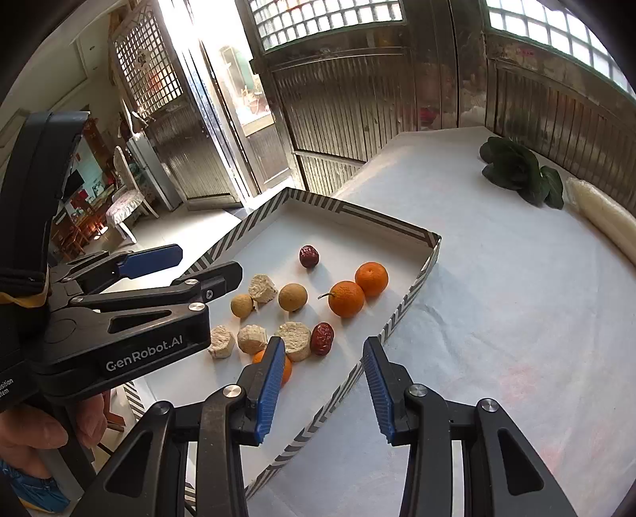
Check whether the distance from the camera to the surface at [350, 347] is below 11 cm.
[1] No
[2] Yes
[1] No
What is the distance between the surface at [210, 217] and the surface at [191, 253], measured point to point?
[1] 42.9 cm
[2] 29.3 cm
[1] 42.9 cm
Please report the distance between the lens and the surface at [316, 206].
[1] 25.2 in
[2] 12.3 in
[2] 12.3 in
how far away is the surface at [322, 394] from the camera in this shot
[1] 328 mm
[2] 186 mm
[2] 186 mm
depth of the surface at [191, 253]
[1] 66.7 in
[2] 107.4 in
[1] 66.7 in
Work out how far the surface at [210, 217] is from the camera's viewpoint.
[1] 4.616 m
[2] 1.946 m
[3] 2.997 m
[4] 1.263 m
[2] 1.946 m
